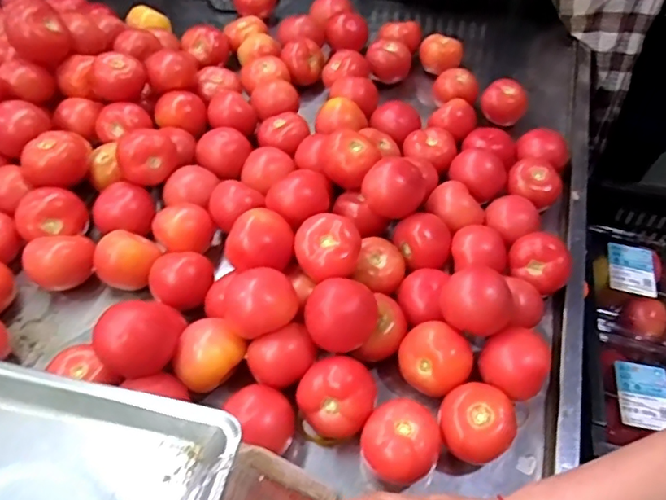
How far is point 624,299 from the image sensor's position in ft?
2.245

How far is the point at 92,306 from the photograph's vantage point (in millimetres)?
592

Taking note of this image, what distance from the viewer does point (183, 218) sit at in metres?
0.596

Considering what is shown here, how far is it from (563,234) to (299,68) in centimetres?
44.1

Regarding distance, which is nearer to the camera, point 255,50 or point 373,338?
point 373,338

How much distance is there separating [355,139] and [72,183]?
0.324m

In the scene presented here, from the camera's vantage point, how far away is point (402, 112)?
2.343 ft

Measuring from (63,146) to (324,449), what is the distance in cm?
42.9

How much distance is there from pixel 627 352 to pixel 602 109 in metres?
0.449

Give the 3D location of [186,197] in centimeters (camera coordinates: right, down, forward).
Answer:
(-16.8, -6.0, 63.4)

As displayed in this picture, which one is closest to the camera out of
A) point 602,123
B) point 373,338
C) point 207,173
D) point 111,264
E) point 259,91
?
point 373,338

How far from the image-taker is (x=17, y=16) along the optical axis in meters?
0.671

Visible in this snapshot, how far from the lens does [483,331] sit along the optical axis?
1.598ft

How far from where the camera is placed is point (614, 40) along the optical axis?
831 mm

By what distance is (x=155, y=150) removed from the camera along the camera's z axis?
24.72 inches

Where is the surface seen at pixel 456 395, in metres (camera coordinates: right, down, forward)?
(0.109, 0.128, 0.469)

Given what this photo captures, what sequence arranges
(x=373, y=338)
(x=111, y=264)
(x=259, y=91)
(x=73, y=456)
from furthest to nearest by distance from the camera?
1. (x=259, y=91)
2. (x=111, y=264)
3. (x=373, y=338)
4. (x=73, y=456)

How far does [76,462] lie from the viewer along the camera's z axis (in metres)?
0.404

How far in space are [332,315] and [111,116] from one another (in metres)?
0.411

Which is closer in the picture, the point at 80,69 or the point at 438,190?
the point at 438,190

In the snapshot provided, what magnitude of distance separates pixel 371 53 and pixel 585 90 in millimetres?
386

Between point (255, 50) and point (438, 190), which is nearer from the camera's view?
point (438, 190)

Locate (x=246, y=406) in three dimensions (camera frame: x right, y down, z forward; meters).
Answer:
(-0.074, 0.135, 0.472)
